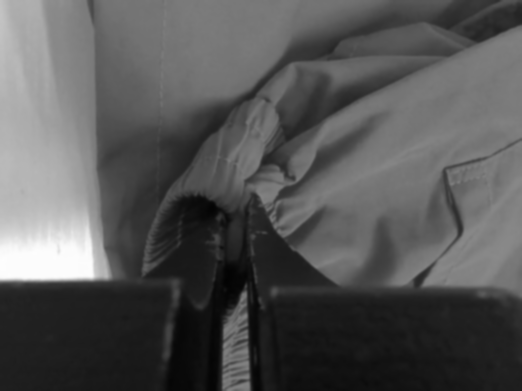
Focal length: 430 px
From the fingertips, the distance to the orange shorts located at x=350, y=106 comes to 2.5 inches.
